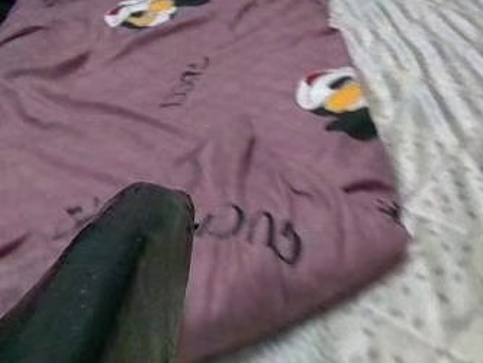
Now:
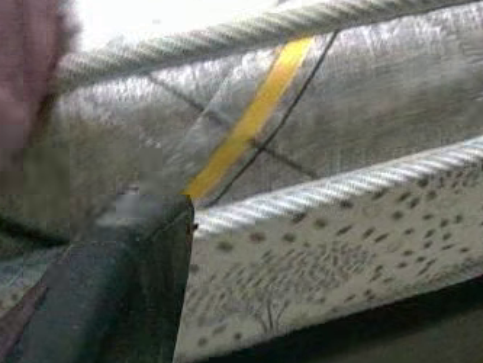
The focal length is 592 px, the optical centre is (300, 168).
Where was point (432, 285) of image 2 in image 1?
out of view
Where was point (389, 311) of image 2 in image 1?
out of view
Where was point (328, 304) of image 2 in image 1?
out of view
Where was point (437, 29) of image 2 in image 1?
out of view
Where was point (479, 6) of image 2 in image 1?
out of view
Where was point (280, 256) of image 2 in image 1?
out of view
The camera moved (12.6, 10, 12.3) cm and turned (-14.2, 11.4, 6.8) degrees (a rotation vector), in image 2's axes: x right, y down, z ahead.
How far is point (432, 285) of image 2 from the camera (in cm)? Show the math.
In image 1: out of view, so can't triangulate
Depth ≈ 37.9 cm
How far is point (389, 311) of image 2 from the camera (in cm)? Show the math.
In image 1: out of view, so can't triangulate
Depth ≈ 38.0 cm
